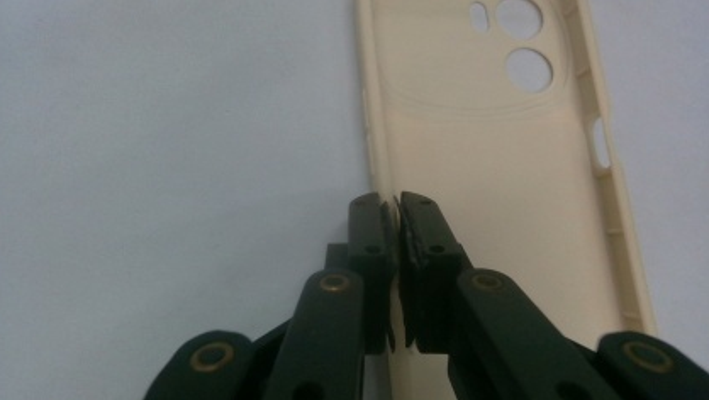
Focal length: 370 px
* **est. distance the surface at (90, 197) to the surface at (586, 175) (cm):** 14.7
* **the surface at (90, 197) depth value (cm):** 10.5
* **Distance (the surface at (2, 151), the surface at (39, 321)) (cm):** 4.9
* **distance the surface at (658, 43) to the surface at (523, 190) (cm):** 9.9
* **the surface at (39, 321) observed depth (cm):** 9.7
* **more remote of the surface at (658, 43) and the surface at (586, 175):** surface at (658, 43)
